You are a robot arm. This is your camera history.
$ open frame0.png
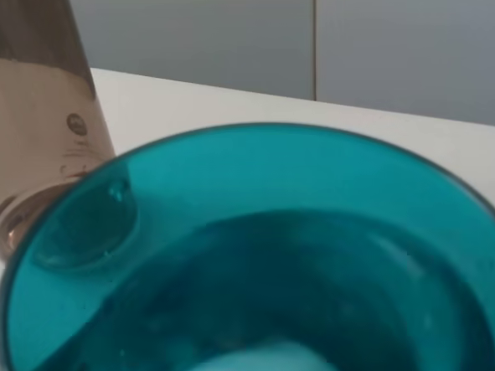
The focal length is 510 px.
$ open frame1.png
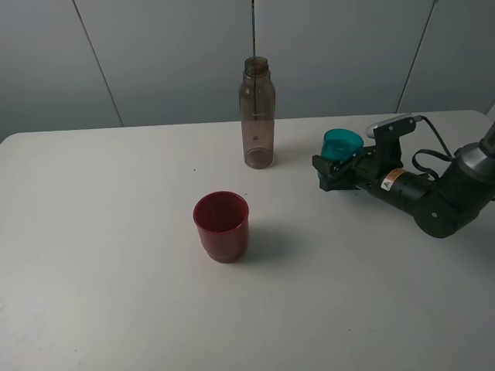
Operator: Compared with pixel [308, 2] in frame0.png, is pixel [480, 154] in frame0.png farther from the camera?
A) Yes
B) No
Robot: B
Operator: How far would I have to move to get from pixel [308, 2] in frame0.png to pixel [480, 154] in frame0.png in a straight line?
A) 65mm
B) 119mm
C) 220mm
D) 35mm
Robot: C
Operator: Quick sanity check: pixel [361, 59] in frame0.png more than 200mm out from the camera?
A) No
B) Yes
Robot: B
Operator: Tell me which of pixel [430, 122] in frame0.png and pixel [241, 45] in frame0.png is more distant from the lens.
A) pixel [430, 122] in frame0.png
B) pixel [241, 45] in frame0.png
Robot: B
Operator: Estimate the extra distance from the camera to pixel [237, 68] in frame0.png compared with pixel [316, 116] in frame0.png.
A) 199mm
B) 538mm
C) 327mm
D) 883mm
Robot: A
